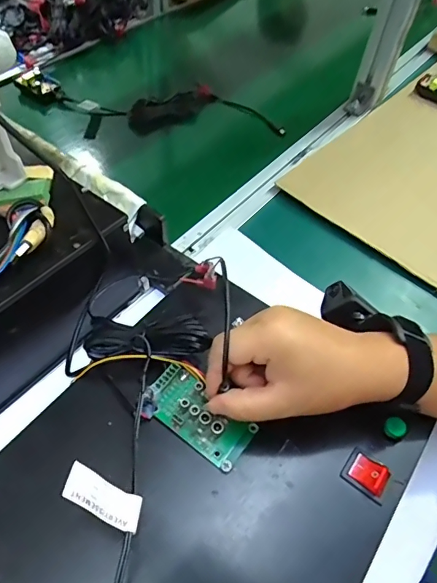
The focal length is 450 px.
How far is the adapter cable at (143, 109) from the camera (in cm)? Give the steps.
Opposite edges: (23, 94), (269, 120)
True size: about 35.0 cm
Apparent size = sqrt((269 - 23)^2 + (120 - 94)^2) = 247 px
Distance = focal length * true size / apparent size = 450 * 35.0 / 247 = 63.8 cm
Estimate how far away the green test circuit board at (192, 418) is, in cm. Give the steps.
Opposite edges: (152, 383), (244, 450)
True size: about 7.9 cm
Apparent size = sqrt((244 - 152)^2 + (450 - 383)^2) = 114 px
Distance = focal length * true size / apparent size = 450 * 7.9 / 114 = 31.2 cm
